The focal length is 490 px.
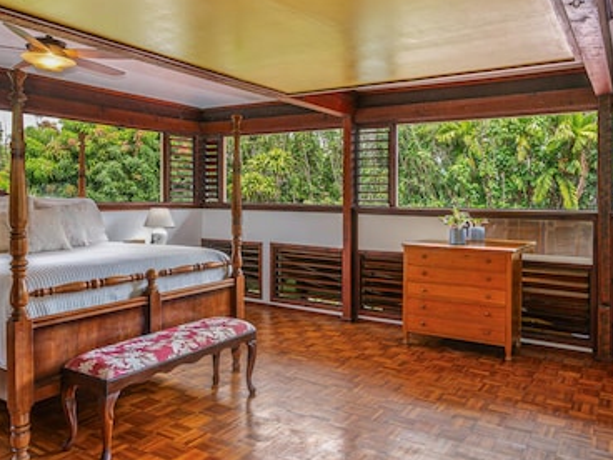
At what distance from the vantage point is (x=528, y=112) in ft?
12.8

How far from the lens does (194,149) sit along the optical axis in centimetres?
636

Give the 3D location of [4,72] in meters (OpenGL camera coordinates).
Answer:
(-2.50, 1.34, -4.53)

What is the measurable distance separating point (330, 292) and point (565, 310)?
2.44m

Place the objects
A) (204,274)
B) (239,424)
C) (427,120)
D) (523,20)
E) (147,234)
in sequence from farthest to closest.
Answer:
(147,234)
(427,120)
(204,274)
(239,424)
(523,20)

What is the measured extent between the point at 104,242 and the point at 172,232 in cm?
165

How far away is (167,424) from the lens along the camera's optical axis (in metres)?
2.94

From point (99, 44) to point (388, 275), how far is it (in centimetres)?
320

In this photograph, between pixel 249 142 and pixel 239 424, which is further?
pixel 249 142

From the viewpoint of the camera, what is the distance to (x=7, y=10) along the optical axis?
234 cm

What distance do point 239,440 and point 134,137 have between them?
4297 millimetres

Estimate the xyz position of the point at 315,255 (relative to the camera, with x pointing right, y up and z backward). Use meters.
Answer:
(0.13, -0.28, -5.44)

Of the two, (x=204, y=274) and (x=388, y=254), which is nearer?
(x=204, y=274)

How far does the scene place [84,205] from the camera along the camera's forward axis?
4.53 m

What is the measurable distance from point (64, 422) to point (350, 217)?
9.58 feet

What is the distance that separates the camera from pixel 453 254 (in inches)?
152

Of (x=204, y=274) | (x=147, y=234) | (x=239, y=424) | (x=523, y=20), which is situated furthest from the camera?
(x=147, y=234)

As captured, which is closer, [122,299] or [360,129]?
[122,299]

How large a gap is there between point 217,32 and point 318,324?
3.18 metres

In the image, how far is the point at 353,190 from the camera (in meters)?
5.03

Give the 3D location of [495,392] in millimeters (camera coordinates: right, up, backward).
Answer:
(1251, -1069, -3103)

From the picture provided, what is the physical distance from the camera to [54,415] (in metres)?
3.18

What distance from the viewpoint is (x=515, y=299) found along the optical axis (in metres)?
3.76
